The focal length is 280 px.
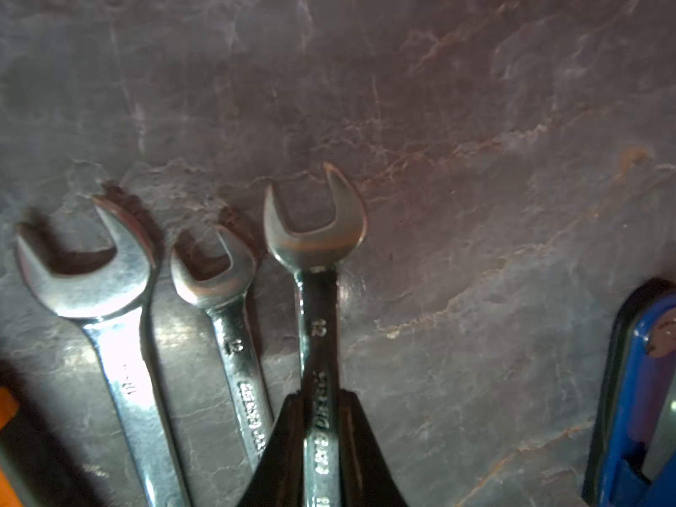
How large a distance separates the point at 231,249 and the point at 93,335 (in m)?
0.051

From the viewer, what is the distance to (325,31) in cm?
8.5

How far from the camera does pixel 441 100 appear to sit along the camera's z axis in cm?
10.2

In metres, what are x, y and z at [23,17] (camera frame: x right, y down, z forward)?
(-0.079, -0.055, 0.065)

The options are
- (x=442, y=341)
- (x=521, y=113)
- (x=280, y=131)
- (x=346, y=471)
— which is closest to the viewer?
(x=346, y=471)

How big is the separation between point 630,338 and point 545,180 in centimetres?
10.3

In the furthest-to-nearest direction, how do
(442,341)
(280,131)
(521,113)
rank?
(442,341) > (521,113) > (280,131)

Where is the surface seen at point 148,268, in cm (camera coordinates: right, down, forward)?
(-6.1, 0.4, 8.7)

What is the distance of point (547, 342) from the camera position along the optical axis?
15.5 centimetres

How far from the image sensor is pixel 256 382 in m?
0.111

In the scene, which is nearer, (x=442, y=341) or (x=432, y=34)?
(x=432, y=34)

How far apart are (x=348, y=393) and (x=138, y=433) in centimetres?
8.2

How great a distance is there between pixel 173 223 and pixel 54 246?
35mm

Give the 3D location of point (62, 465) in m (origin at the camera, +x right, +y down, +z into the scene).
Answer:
(-0.101, 0.072, 0.098)

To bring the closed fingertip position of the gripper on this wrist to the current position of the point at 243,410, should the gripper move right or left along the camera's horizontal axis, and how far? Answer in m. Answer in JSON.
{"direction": "left", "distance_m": 0.033}

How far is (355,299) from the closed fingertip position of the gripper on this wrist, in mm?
40

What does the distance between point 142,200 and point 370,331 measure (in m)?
0.095

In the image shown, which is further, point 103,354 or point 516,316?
point 516,316

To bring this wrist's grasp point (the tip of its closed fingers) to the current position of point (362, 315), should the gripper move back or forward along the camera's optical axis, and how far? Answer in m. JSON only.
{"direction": "forward", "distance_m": 0.023}

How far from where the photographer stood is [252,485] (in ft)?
0.202

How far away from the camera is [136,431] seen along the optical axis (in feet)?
0.338

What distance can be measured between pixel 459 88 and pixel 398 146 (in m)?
0.028

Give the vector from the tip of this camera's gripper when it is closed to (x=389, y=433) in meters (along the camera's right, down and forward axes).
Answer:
(0.031, 0.033, 0.048)

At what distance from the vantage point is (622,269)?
0.153 meters

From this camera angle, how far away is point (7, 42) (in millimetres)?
65

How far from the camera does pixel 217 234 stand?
0.093 m

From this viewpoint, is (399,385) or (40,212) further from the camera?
(399,385)
